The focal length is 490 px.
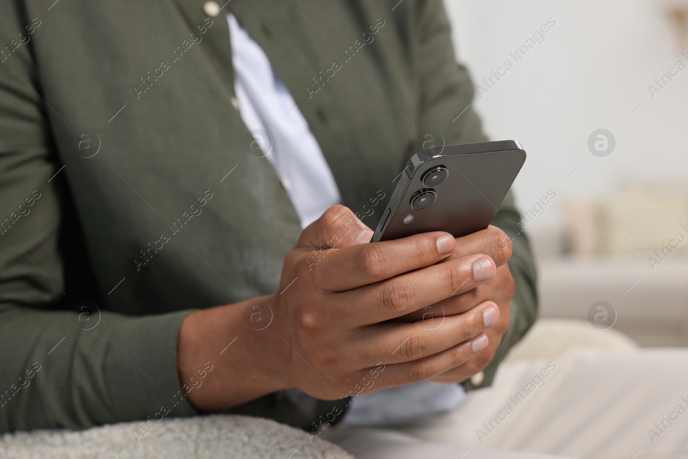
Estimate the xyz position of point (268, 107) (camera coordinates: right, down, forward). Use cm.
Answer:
(-10, -16, 63)

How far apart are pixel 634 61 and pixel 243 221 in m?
2.91

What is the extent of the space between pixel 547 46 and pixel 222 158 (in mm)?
2583

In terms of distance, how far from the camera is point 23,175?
502mm

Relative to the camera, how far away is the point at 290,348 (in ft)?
1.31

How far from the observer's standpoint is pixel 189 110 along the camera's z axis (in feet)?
1.86

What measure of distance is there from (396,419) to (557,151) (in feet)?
8.25

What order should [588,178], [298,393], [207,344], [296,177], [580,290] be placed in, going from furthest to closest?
[588,178] > [580,290] > [296,177] > [298,393] > [207,344]

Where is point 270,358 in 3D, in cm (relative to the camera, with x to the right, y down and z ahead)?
(-6, 11, 42)

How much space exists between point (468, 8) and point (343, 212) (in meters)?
2.92

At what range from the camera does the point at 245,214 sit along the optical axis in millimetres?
551

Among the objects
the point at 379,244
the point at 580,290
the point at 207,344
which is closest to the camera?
the point at 379,244

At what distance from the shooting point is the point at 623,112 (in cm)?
274

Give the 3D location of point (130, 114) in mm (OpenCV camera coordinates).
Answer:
(-236, -127, 547)

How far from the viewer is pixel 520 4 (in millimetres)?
2742

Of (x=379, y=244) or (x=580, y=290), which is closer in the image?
(x=379, y=244)

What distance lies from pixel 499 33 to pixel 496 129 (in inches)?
21.5

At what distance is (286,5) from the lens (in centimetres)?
69

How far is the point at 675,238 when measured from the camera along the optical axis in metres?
2.26

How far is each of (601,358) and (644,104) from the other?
265cm

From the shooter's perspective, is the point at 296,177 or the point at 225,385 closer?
the point at 225,385

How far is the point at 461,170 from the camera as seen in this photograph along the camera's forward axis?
1.09ft

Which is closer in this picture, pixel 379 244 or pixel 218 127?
pixel 379 244
